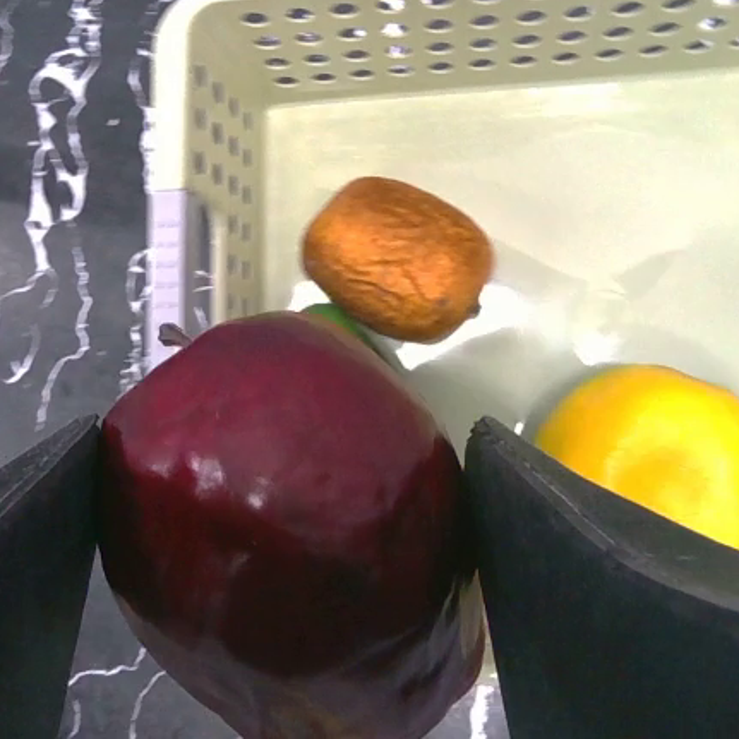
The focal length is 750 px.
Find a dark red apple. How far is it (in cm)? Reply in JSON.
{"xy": [280, 516], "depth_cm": 11.4}
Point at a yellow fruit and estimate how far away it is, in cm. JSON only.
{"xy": [659, 450], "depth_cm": 22.5}
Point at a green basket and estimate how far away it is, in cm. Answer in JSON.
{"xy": [597, 4], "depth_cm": 23.3}
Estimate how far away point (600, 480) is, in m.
0.229
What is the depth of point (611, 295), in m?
0.279
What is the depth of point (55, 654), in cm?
11.4
